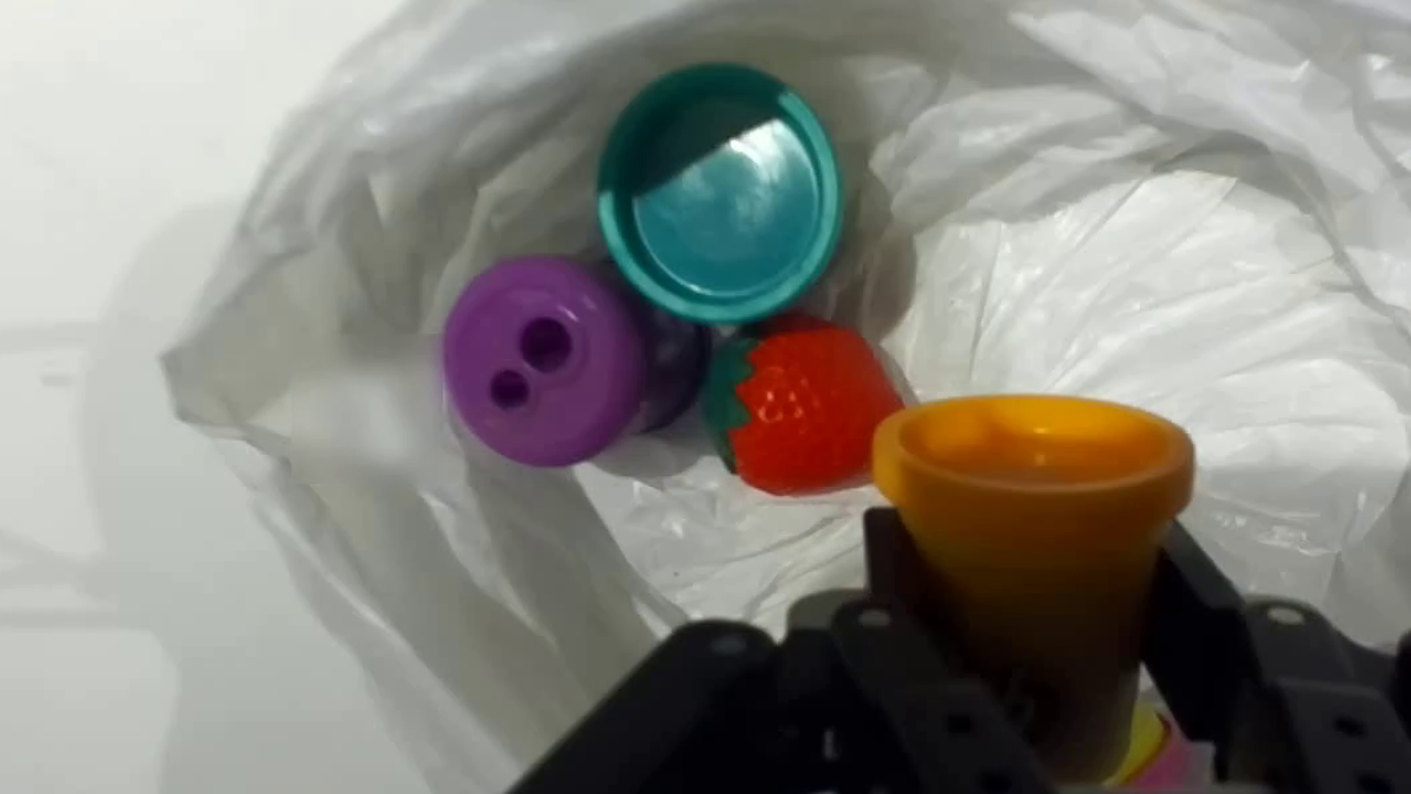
Moving the white plastic bag at (1276, 189) over to the red strawberry at (797, 398) requires a horizontal shift in the frame to the left.
Carrying the teal lid at (720, 178) to the white plastic bag at (1276, 189) means a horizontal move to the right in the frame.
The way the red strawberry at (797, 398) must go, vertically in the frame, to land at the teal lid at (720, 178) is up.
The way the red strawberry at (797, 398) must go, vertically in the frame, to land at the white plastic bag at (1276, 189) is up.
